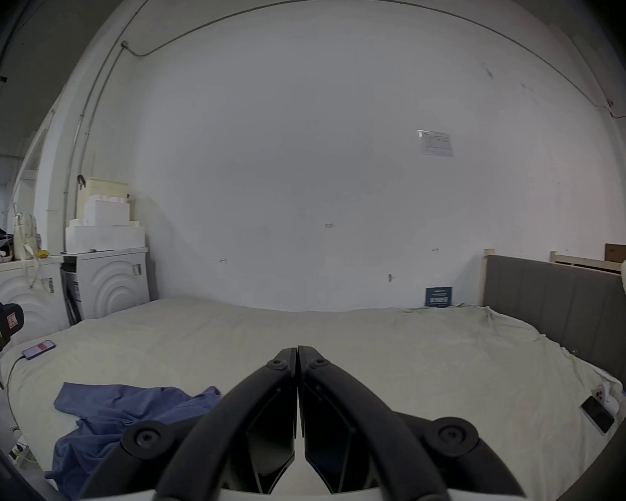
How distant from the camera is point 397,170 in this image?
3.625 ft

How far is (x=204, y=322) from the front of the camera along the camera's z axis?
34.57 inches

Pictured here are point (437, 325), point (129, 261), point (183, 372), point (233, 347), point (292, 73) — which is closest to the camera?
point (183, 372)

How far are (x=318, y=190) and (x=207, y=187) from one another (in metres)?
0.715

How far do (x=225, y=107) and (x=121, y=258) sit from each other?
1.212 metres

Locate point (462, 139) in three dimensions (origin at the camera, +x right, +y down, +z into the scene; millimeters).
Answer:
(954, -706, 1033)

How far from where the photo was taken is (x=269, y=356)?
0.636m

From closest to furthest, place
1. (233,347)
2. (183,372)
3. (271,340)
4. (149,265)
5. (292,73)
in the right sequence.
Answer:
(183,372) → (233,347) → (271,340) → (292,73) → (149,265)

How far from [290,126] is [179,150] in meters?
0.838

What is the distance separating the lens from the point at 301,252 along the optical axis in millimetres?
1188

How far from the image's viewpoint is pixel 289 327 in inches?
35.97

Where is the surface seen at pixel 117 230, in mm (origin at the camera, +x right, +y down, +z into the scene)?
(-1229, -139, 976)

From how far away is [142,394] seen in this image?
0.329 meters

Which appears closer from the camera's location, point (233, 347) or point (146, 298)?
point (233, 347)

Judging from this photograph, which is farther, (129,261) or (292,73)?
(292,73)

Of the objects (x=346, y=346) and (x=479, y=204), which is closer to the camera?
(x=346, y=346)

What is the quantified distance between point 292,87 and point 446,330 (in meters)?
1.603

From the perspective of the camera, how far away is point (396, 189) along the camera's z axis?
3.647 feet

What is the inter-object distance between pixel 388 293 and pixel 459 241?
52.9 cm

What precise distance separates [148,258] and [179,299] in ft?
1.649

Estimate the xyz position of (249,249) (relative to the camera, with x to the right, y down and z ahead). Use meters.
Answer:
(-0.369, -0.005, 1.223)

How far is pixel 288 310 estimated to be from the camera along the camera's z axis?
1210 millimetres

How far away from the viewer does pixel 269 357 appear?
63.2 cm
